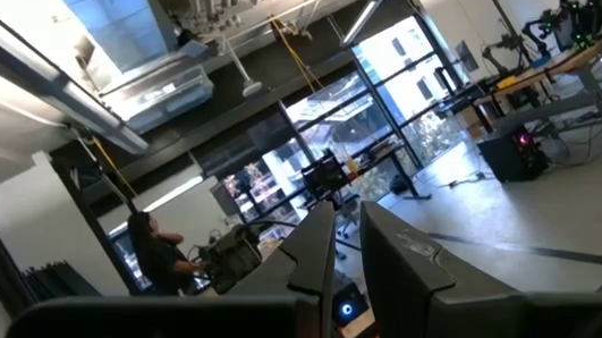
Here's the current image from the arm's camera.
The distance between the lens and the surface at column 1, row 103 is 2.83 metres.
The z-distance from the camera to the surface at column 222, row 14 is 3.08 metres.
The distance of the surface at column 41, row 178 from the surface at column 495, row 107 is about 4.35 metres.
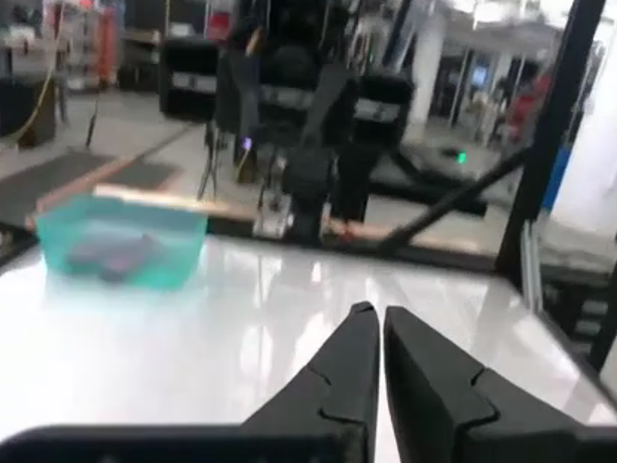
The distance between the lens and the surface at column 582, row 48 is 0.64 metres.
The z-distance from the camera to the surface at column 196, row 291 is 0.53 metres.
The distance of the surface at column 528, row 216 from the surface at column 152, row 173 is about 2.63 metres.
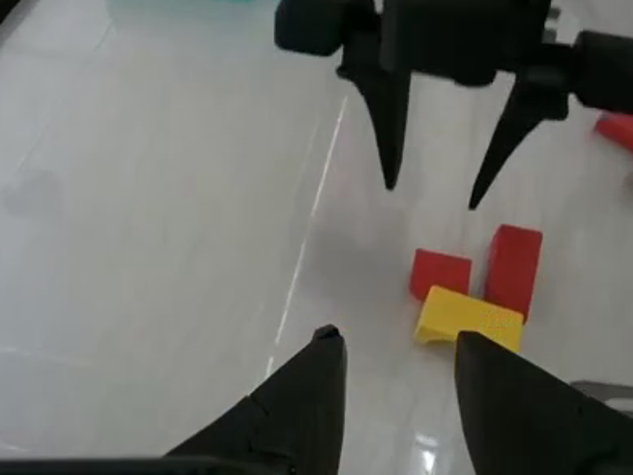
The distance between the lens and the surface at column 70, row 346 is 0.34 metres.
The z-distance from the camera to the surface at column 182, row 50 is 0.47 metres.
The distance of the surface at column 102, row 335 from the surface at column 182, row 50 is about 0.26 metres.
